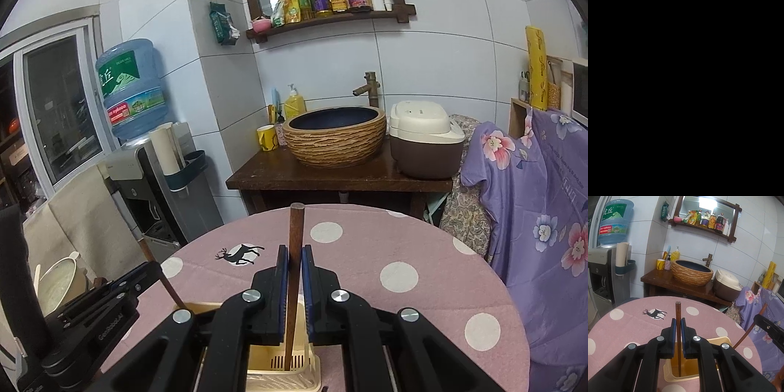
Between the dark brown wooden chopstick seen at [678, 315] and the pink polka-dot table seen at [621, 328], what's the distance?
[A] 31cm
[B] 44cm
A
How far from the camera would you say the dark brown wooden chopstick seen at [678, 315] is?
[A] 11cm
[B] 8cm
[C] 4cm
[D] 5cm
A
please estimate depth for the pink polka-dot table seen at [621, 328]
[A] 19cm
[B] 27cm
B
Tell me the distance between the camera and the surface at [616, 234].
[A] 22cm
[B] 6cm
[C] 12cm
[D] 41cm
D
